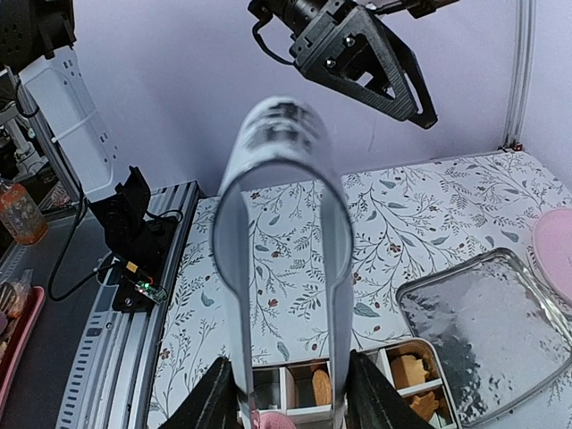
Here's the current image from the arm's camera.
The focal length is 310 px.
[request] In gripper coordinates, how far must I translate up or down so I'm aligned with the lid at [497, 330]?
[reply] down by 14.4 centimeters
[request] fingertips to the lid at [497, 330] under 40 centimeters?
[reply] yes
